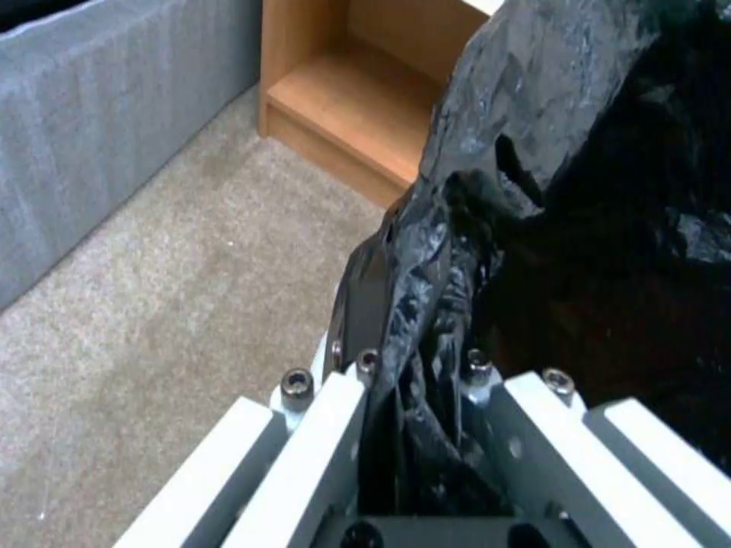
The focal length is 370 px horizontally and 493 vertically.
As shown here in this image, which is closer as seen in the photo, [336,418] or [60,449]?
[336,418]

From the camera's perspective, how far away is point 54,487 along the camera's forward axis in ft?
1.11

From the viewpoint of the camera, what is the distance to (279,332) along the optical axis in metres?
0.48

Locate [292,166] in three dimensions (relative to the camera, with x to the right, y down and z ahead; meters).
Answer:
(-0.124, -0.138, 0.644)

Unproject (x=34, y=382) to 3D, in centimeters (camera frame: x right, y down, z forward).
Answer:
(-33.7, 8.4, 37.8)

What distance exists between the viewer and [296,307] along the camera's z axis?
0.50m

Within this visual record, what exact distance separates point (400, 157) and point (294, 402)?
1.802ft

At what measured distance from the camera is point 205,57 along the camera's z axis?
565 millimetres

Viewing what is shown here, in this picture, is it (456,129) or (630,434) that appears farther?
(456,129)

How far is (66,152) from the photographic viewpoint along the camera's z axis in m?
0.40

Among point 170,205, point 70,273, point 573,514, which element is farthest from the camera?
point 170,205

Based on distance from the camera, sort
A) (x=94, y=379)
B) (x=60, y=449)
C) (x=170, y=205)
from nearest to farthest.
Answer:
1. (x=60, y=449)
2. (x=94, y=379)
3. (x=170, y=205)

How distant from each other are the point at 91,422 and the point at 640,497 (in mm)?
454

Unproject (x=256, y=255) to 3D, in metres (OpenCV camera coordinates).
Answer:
(-0.154, -0.019, 0.531)

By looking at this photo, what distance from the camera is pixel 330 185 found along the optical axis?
0.64 m

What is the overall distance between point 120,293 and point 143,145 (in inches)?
6.29

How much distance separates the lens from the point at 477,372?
0.326 feet

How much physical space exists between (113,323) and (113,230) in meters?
0.12

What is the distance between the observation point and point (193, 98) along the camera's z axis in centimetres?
57.2

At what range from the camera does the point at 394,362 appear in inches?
3.76

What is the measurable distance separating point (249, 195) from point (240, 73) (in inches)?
8.04

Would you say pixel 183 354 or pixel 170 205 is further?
pixel 170 205

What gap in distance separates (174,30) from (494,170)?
52.9cm
